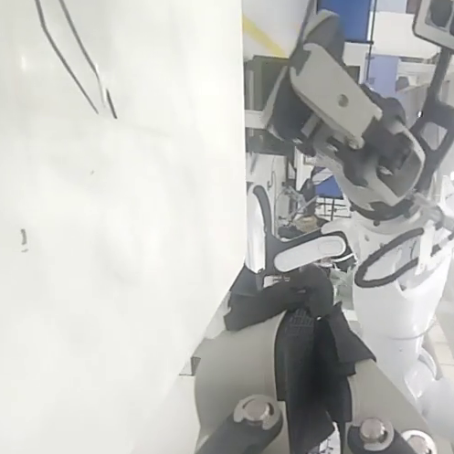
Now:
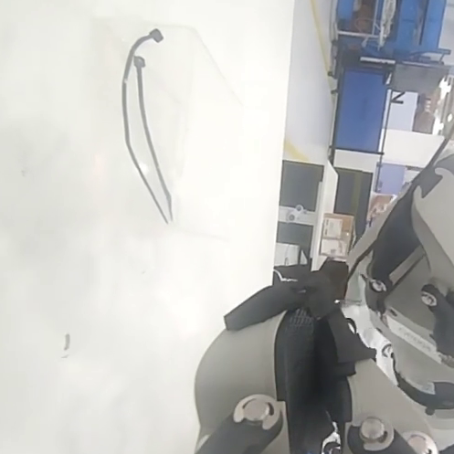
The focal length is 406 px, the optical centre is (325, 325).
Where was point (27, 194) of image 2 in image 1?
out of view
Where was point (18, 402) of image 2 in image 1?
out of view
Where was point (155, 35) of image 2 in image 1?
out of view
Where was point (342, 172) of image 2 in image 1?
hidden
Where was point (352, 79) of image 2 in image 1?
out of view
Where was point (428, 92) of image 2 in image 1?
out of view
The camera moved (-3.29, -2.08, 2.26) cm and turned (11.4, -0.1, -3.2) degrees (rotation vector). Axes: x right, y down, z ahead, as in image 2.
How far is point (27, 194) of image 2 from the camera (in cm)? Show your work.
In image 1: out of view, so can't triangulate
Depth by eye ≈ 16.2 cm
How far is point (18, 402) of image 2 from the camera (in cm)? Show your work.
In image 1: out of view, so can't triangulate
Depth by eye ≈ 17.1 cm
